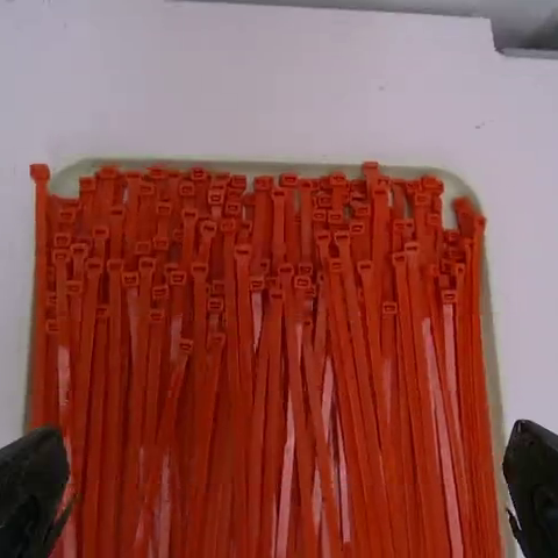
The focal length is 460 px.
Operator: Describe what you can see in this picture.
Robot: A large bunch of red-orange cable ties lies in a shallow, pale tray on a white surface, with dark gripper fingers at the lower left and right.
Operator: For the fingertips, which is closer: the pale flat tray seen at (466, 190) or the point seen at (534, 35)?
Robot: The pale flat tray.
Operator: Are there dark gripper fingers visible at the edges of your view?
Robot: Yes, a dark finger is visible at each side near the bottom of the view.
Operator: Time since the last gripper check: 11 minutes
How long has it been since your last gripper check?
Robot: It has been 11 minutes since the last gripper check.
